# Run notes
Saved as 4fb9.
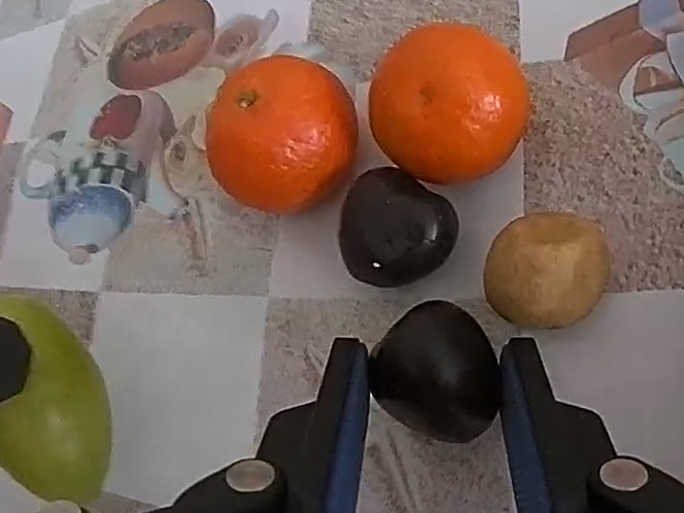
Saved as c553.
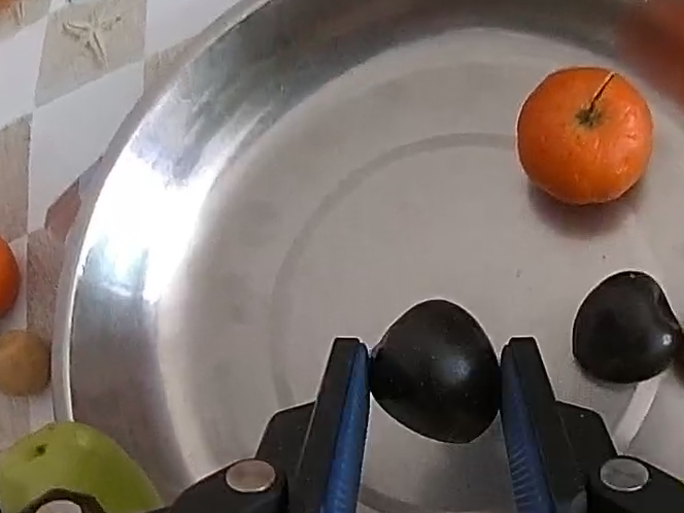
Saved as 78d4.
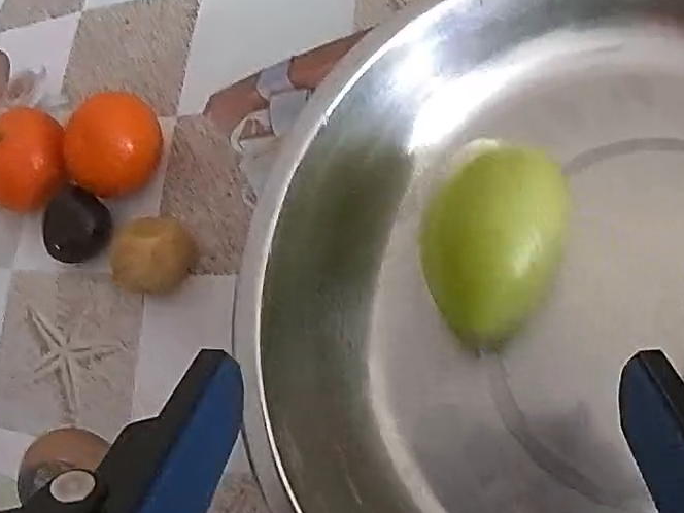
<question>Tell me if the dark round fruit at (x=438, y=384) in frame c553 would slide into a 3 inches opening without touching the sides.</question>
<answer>Yes</answer>
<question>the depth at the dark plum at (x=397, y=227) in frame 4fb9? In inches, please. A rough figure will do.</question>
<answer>5 inches</answer>
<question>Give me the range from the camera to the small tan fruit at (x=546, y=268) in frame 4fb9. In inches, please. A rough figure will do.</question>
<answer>5 inches</answer>
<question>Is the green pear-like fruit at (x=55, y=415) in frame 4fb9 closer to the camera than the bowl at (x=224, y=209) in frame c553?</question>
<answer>Yes</answer>
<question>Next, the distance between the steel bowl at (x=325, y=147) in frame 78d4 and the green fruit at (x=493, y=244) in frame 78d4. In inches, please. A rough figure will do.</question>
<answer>2 inches</answer>
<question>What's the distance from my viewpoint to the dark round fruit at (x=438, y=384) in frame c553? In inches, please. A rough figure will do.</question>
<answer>4 inches</answer>
